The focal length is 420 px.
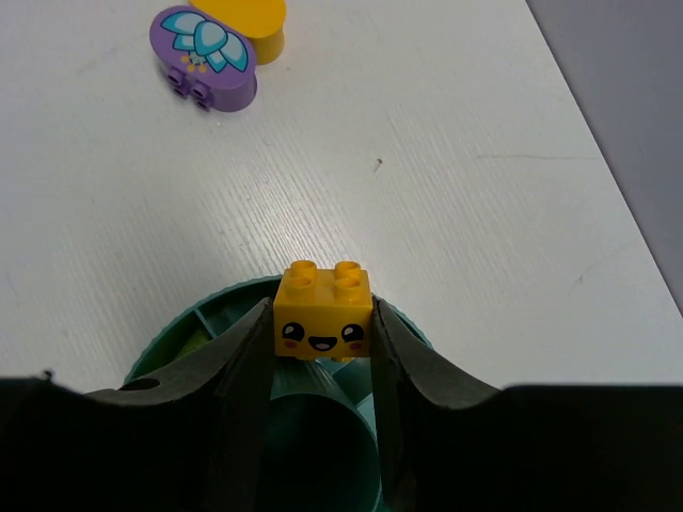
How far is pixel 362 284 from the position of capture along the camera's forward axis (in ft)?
0.477

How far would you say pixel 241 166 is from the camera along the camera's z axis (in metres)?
0.273

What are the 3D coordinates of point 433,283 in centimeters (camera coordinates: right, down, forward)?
(6.4, 1.4, 29.0)

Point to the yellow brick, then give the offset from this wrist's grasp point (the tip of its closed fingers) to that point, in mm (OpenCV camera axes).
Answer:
(323, 309), offset (1, -1, -17)

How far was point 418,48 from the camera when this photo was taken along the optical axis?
0.992 ft

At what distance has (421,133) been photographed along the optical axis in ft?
0.975

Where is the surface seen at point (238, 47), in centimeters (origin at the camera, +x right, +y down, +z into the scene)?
(-6.1, -12.7, 24.6)

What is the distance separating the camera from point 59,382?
0.796ft

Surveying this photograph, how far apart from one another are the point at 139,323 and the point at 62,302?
46 mm

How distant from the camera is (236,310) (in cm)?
18.1

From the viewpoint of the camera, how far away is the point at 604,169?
32.3cm

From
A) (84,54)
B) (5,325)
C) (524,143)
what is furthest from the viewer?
(524,143)

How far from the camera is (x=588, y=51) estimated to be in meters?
0.306

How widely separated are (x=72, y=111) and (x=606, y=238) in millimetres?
383

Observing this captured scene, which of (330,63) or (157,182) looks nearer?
(157,182)

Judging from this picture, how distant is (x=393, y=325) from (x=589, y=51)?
30.6cm

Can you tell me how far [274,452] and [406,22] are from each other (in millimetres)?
295

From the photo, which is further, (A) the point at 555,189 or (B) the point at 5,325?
(A) the point at 555,189
